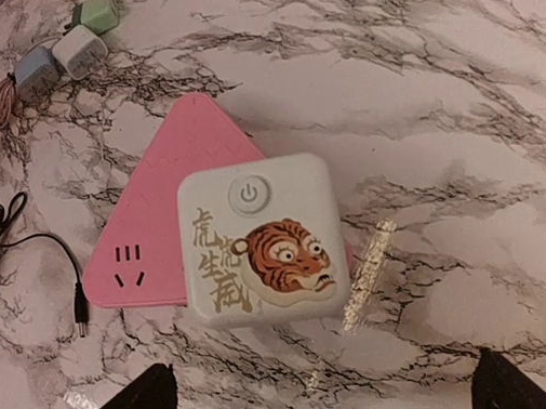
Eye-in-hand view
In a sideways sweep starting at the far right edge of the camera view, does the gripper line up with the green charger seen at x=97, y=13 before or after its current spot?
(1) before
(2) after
2

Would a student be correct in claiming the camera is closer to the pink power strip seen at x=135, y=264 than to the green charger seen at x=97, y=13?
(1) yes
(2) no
1

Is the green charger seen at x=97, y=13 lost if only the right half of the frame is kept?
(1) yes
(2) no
1

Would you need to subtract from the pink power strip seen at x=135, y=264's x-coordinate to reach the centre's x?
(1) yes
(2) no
2

